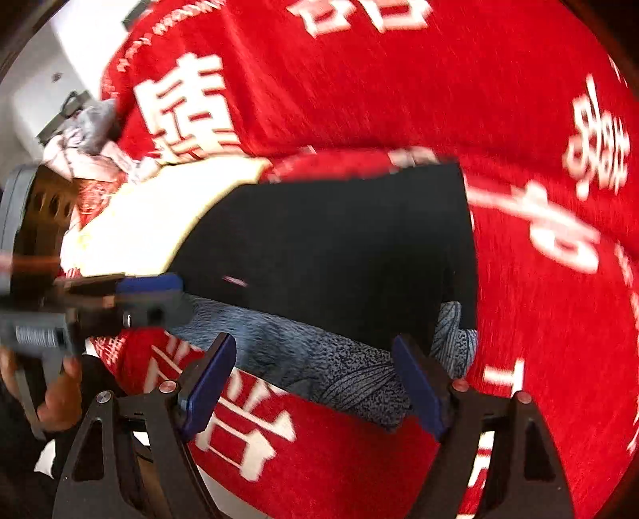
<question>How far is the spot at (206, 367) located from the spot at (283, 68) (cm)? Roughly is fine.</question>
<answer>43 cm</answer>
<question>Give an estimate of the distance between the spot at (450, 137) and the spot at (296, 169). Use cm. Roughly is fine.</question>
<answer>25 cm</answer>
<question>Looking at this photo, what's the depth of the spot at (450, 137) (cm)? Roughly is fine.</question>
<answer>28 cm</answer>
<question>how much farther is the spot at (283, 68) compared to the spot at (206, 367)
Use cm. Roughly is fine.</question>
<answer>21 cm</answer>
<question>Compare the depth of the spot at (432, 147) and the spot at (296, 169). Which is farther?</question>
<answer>the spot at (296, 169)</answer>
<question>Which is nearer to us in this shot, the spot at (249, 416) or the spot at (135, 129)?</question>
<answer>the spot at (249, 416)</answer>
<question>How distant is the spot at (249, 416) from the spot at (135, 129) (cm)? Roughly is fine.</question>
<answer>80 cm</answer>
